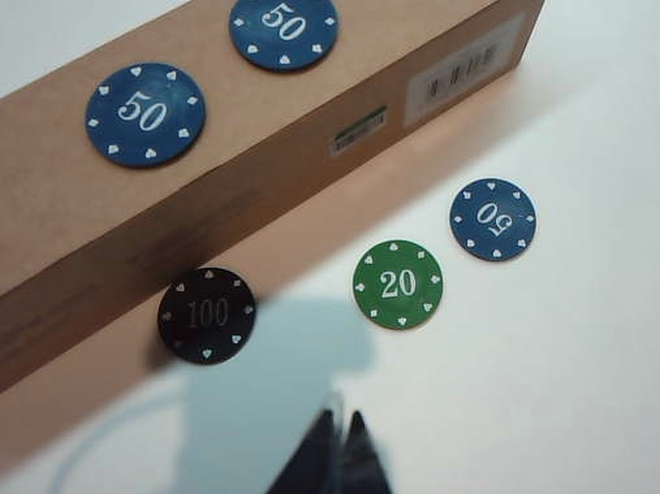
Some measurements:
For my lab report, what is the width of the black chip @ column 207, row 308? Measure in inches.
1.5
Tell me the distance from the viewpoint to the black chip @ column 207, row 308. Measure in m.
0.245
